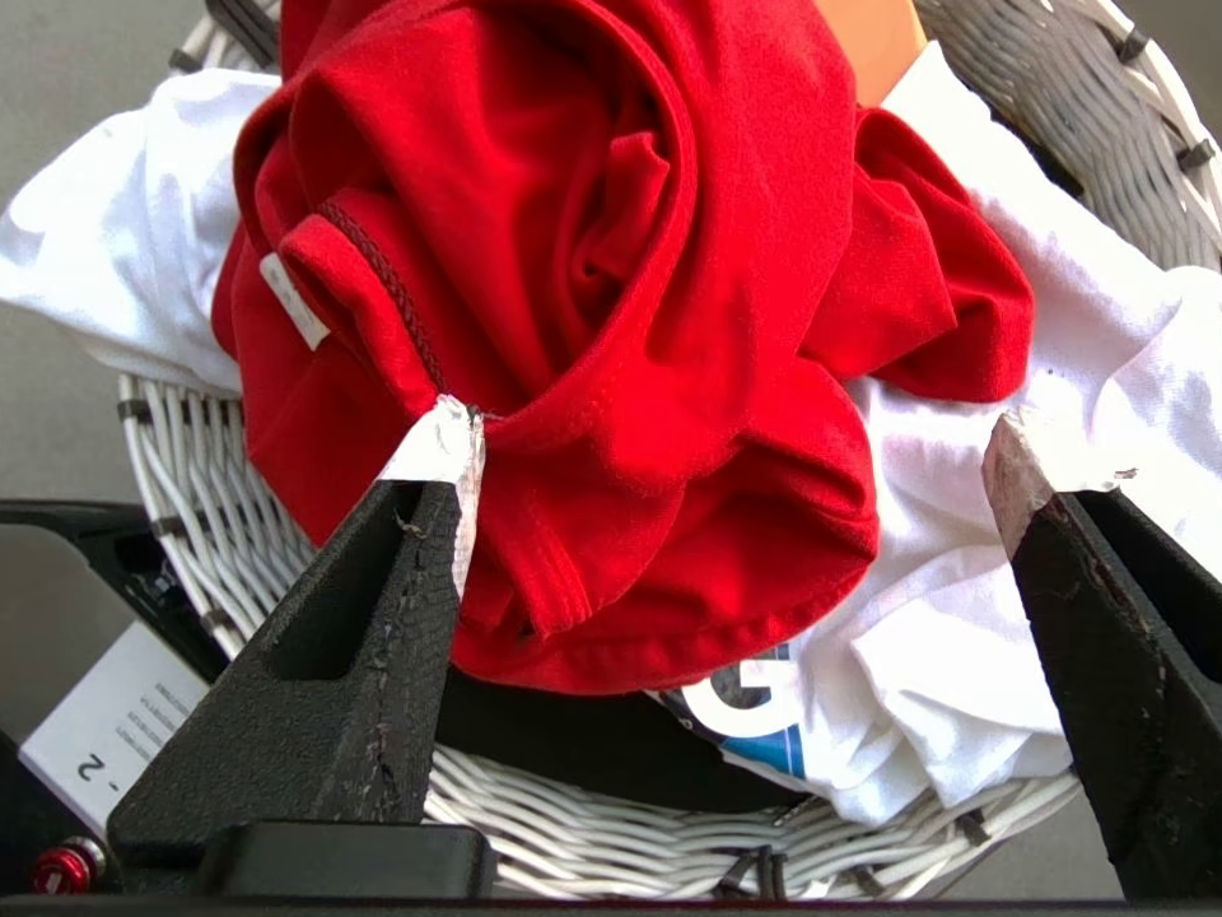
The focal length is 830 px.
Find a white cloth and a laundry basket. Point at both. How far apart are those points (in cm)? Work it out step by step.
White cloth: at (110, 240), depth ≈ 26.1 cm
Laundry basket: at (1054, 59), depth ≈ 26.8 cm
Difference in the image plane ≈ 31.1 cm
Depth difference = 26.8 - 26.1 = 0.7 cm
Distance = sqrt(difference in the image plane^2 + depth difference^2) = sqrt(31.1^2 + 0.7^2) = 31.1 cm
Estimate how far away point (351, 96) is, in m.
0.160
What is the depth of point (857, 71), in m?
0.237
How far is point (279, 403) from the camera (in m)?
0.222
